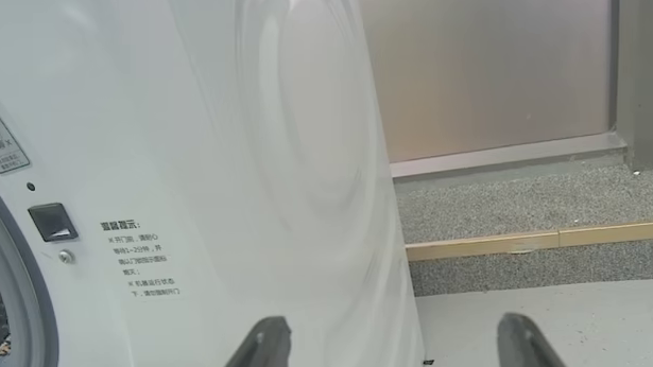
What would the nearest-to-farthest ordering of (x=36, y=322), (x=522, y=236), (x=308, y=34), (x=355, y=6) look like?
(x=36, y=322) → (x=308, y=34) → (x=355, y=6) → (x=522, y=236)

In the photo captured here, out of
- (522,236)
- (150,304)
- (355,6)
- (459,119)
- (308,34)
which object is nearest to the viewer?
(150,304)

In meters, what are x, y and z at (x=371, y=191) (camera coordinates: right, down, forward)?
(0.050, 0.009, 0.595)

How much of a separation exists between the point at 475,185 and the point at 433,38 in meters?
0.326

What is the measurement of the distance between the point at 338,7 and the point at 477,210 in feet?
2.013

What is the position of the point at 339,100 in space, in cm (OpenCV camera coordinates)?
(1.3, -8.0, 52.3)

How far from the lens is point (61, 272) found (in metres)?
0.343

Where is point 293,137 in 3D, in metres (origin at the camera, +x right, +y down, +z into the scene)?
(-0.025, -0.034, 0.410)

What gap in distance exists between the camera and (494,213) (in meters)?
1.010

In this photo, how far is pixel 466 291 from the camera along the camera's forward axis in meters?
0.982

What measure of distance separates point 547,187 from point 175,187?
37.31 inches

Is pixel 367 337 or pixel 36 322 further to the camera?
pixel 367 337

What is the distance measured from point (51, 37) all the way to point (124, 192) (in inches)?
3.00

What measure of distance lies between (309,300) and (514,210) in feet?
2.337

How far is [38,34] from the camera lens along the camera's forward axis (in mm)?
259

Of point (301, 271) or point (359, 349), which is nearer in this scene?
point (301, 271)

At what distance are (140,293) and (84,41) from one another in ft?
0.443

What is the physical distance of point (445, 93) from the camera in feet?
3.887

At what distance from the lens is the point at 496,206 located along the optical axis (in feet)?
3.378

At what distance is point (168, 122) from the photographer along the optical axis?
27.6 cm

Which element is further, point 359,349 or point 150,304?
point 359,349

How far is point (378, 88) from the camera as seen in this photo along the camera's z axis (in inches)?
47.55

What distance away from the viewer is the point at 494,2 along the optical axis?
3.582ft
